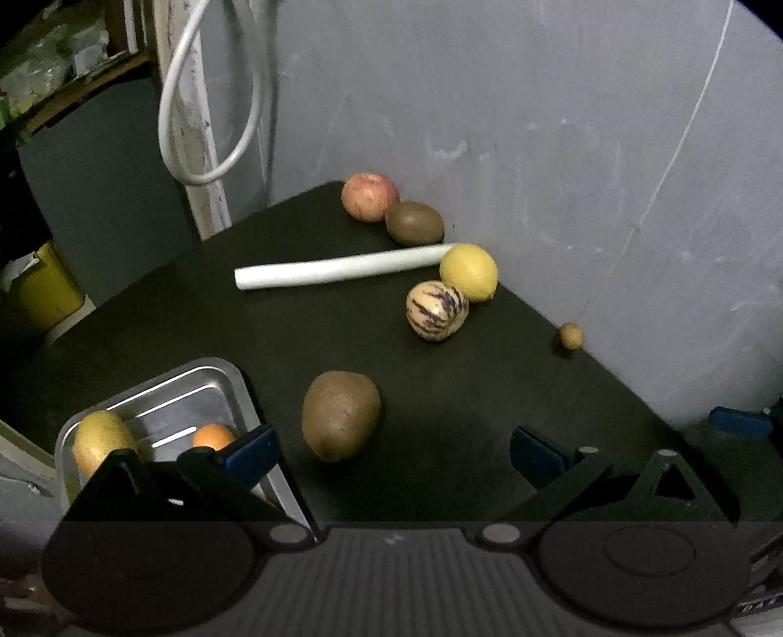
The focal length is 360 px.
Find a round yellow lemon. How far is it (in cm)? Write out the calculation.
Location: (469, 272)
Edge pixels: (446, 253), (495, 289)
Span in the image = sqrt((495 - 446)**2 + (289 - 253)**2) = 61 px
Physical span ~ 5.8 cm
Distance from the camera = focal length * physical span / span in the image = 360 * 5.8 / 61 = 34.2 cm
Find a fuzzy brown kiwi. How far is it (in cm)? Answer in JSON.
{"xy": [340, 415], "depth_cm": 23.5}
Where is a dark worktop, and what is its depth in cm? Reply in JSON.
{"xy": [441, 392], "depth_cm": 30.0}
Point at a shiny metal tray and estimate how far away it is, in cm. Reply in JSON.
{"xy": [230, 380], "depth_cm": 26.6}
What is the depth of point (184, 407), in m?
0.26
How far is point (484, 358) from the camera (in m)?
0.33
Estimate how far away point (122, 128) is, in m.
0.58
